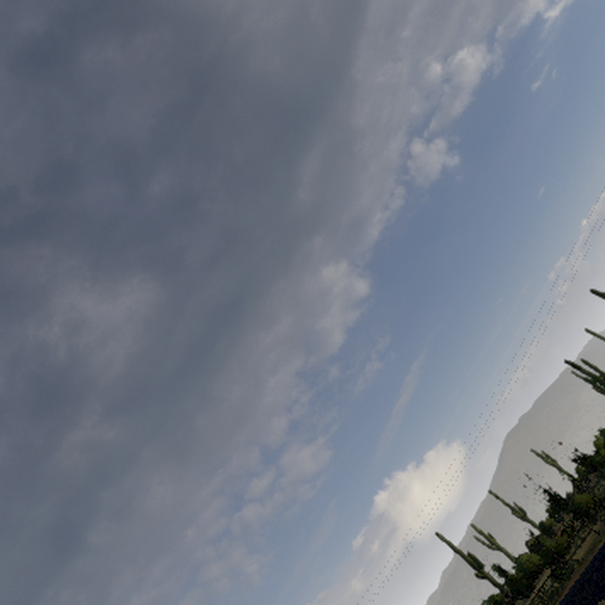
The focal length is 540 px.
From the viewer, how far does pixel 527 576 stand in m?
48.9

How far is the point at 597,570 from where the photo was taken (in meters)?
26.7

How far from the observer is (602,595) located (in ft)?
73.0

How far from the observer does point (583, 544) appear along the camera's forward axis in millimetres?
36692

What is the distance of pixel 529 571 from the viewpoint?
4910 centimetres
